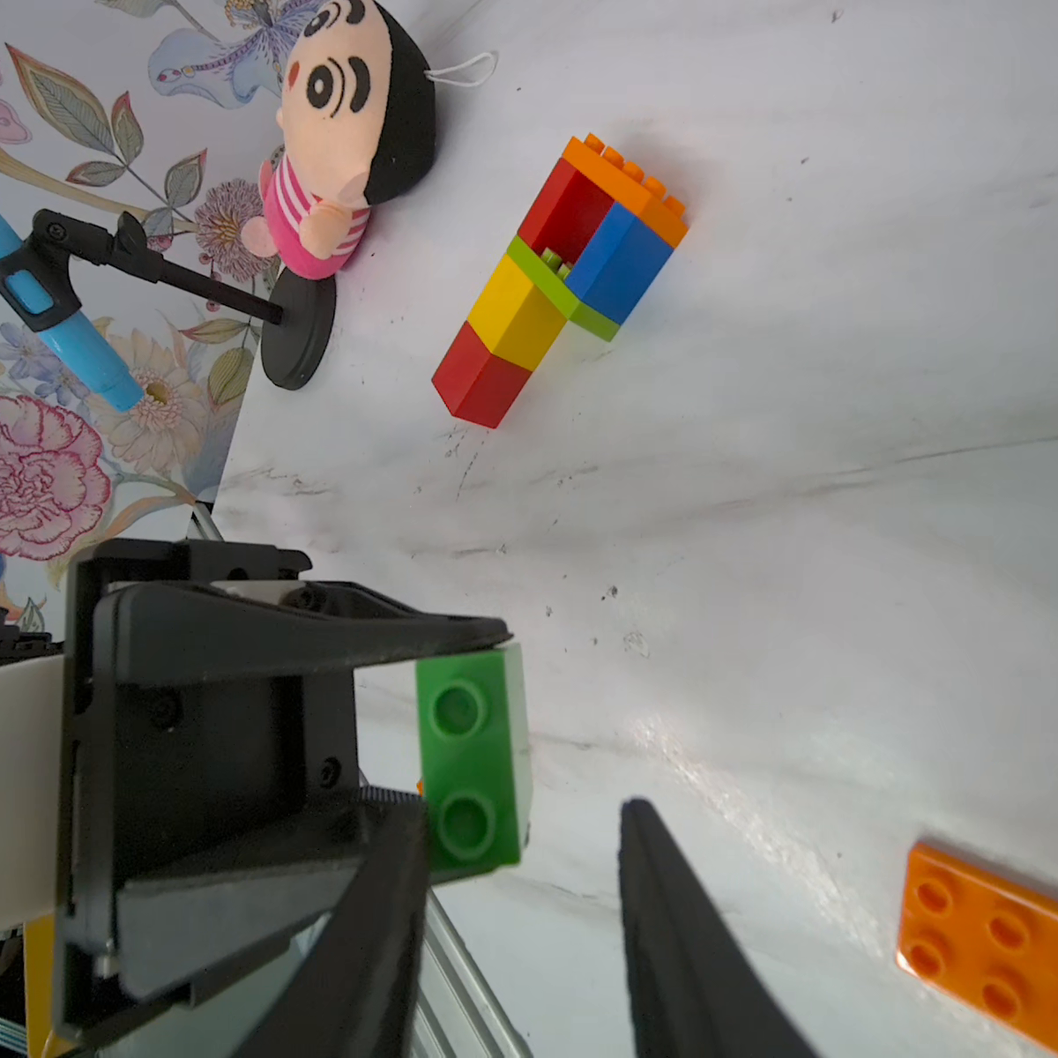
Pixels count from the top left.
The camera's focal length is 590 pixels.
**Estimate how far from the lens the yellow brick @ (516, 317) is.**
285 millimetres.

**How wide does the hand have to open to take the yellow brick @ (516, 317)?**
42 millimetres.

